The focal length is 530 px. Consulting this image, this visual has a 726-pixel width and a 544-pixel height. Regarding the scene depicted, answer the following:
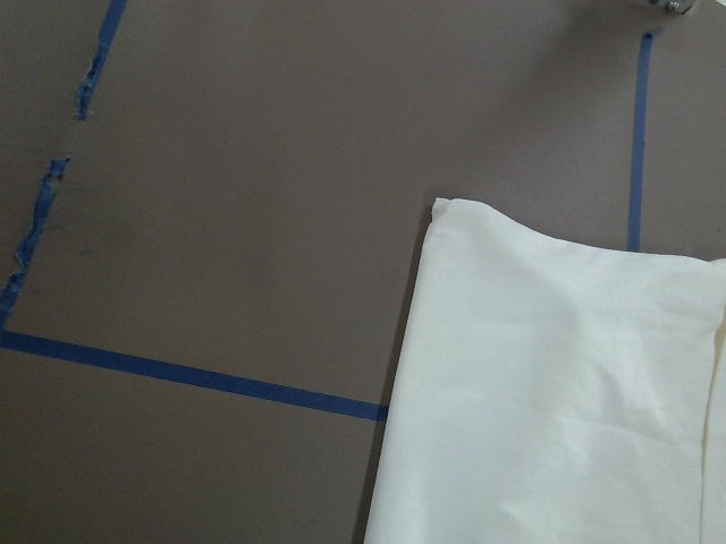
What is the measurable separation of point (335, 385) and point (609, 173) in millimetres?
263

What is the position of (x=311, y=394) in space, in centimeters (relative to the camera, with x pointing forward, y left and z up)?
(32.3, 3.2, -7.4)

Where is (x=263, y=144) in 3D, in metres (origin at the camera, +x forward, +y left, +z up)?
(0.356, 0.067, 0.088)

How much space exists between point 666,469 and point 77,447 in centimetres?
36.7

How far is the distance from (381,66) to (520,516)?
319 mm

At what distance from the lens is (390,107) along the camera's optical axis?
0.380m

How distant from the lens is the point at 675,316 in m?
0.383

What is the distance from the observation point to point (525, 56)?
41.3cm

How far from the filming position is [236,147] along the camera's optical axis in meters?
0.352

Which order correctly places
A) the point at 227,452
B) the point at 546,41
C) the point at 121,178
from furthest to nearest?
the point at 546,41, the point at 121,178, the point at 227,452

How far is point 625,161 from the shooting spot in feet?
1.336

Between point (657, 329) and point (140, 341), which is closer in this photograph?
point (140, 341)

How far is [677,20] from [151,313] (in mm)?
484

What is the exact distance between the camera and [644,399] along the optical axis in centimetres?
36.0

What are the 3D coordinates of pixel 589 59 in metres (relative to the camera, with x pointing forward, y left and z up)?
(0.424, -0.181, 0.174)

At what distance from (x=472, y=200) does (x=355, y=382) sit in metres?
0.153

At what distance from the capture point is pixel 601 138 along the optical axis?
16.06 inches

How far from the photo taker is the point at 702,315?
38.8 cm

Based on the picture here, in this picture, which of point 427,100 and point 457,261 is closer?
point 457,261

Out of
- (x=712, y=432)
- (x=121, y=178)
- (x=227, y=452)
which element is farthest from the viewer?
(x=712, y=432)

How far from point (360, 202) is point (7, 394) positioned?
0.783 feet

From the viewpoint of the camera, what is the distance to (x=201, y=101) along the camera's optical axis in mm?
355

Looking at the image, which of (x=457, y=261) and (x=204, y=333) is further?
(x=457, y=261)
